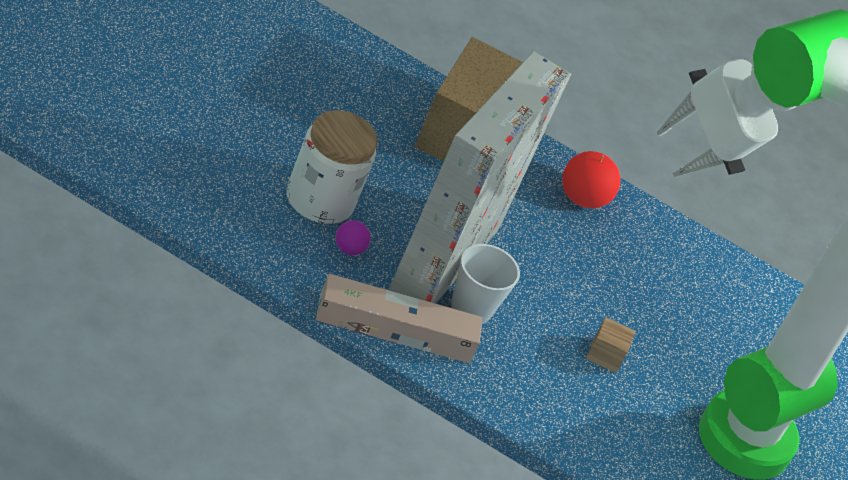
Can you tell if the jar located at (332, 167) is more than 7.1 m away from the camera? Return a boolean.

false

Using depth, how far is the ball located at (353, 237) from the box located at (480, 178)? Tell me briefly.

approx 0.24 m

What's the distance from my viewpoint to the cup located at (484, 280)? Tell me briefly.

Close to 2.98 m.

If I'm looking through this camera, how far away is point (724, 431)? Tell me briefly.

It's roughly 2.91 m from the lens.

